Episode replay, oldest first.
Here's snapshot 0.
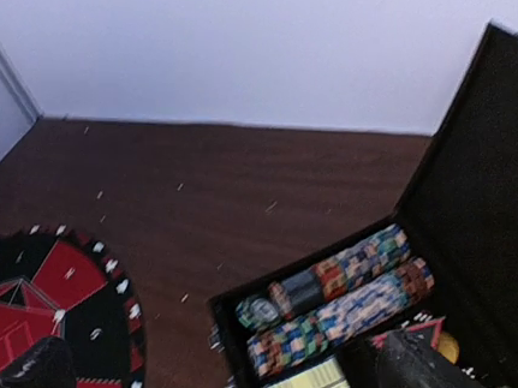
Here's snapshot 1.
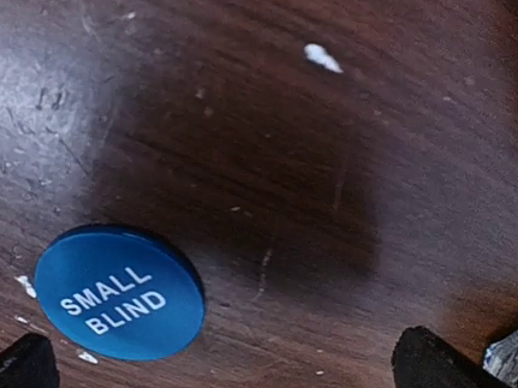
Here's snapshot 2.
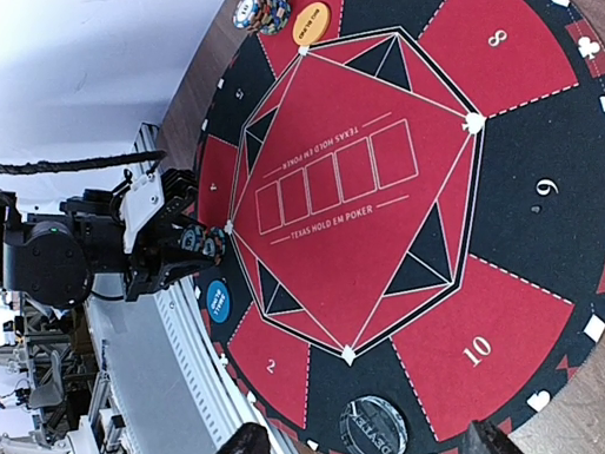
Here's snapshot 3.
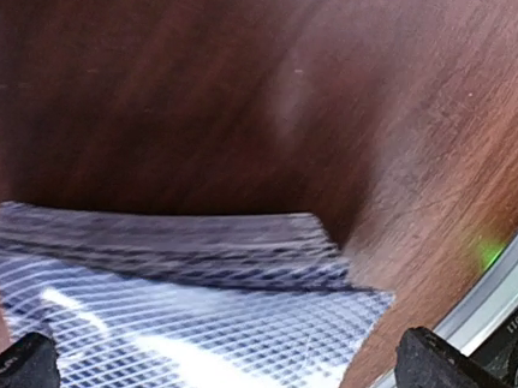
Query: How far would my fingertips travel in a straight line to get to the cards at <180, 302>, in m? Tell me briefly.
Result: Something like 0.024 meters.
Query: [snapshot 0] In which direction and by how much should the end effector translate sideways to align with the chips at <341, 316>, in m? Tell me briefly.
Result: 0.097 meters right, more or less.
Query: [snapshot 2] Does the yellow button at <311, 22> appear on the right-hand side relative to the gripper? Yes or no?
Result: No.
